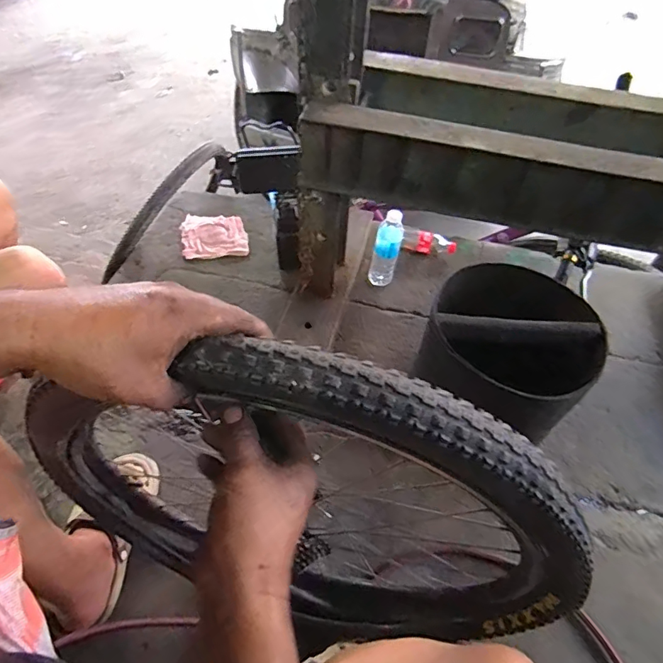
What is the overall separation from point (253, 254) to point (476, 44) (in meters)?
1.680

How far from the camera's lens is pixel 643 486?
0.937 meters

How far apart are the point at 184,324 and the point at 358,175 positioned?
543 millimetres

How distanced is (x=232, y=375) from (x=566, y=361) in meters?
0.671

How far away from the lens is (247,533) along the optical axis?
0.988 feet

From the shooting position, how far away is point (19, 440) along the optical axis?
937 mm

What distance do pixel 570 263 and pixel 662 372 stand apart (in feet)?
1.083

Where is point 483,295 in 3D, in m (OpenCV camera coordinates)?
(0.281, -0.066, 0.875)

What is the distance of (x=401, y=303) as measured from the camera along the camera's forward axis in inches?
47.50

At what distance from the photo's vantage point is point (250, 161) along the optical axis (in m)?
1.091

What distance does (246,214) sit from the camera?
4.607ft

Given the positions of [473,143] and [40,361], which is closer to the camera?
[40,361]

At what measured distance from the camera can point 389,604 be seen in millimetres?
699

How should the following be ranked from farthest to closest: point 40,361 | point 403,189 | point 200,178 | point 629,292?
point 200,178, point 629,292, point 403,189, point 40,361

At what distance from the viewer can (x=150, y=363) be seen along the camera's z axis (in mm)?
320

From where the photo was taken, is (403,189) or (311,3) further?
(403,189)

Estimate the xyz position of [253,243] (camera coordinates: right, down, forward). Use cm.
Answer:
(-21.6, -24.4, 131.4)

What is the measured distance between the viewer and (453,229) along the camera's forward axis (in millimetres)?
1515

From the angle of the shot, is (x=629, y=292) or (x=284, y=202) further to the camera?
(x=629, y=292)

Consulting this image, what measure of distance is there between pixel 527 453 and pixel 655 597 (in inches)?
28.79

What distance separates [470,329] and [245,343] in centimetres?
56.1

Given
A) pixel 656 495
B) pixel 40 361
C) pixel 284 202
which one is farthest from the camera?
pixel 284 202

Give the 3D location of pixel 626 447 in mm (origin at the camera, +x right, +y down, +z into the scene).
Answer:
(613, 242, 983)
